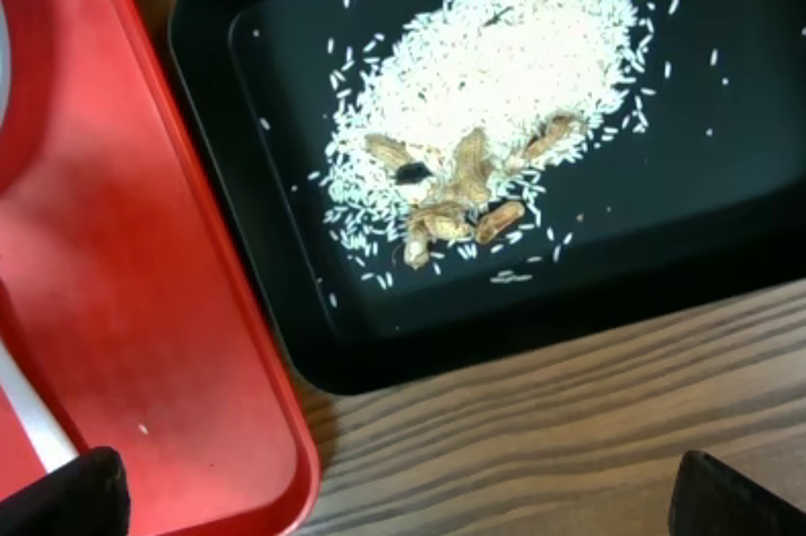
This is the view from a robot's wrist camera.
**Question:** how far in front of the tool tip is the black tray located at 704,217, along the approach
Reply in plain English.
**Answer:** The axial distance from the jaws to the black tray located at 704,217 is 19.8 centimeters.

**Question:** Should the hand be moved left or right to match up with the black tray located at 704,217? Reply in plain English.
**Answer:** For alignment with the black tray located at 704,217, the direction of travel is right.

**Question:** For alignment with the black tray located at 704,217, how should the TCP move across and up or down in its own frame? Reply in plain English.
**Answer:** To center the black tray located at 704,217 on the tool axis, the gripper moves 13.4 centimeters right and 4.1 centimeters down.

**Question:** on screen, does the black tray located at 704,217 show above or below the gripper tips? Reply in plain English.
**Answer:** The black tray located at 704,217 appears above the gripper tips in the photo.

